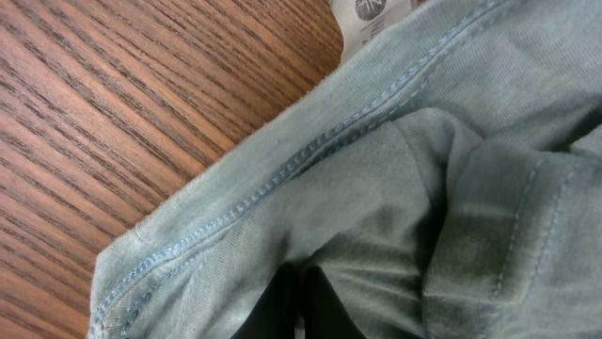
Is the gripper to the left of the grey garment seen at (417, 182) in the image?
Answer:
Yes.
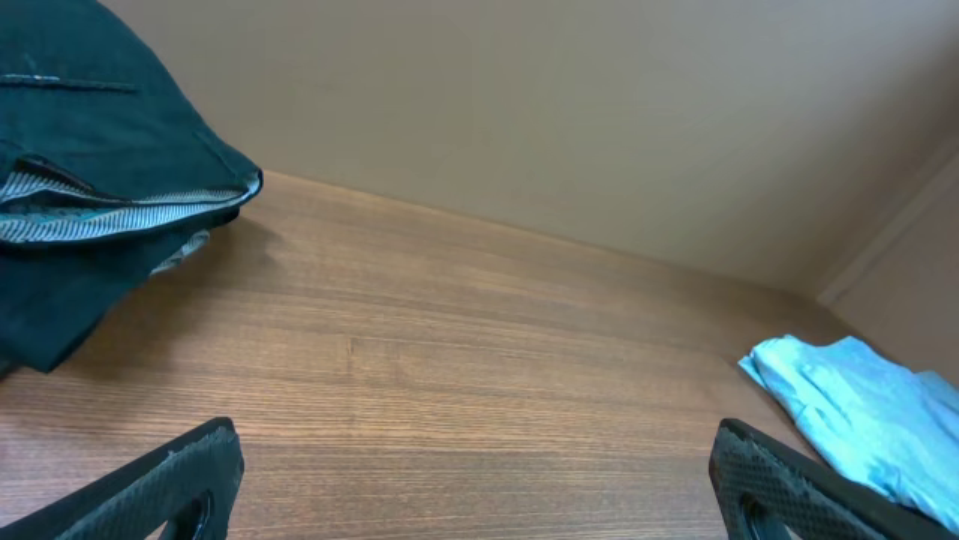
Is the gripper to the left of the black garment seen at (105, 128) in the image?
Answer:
No.
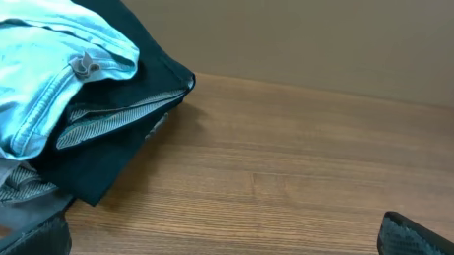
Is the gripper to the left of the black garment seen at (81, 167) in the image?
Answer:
No.
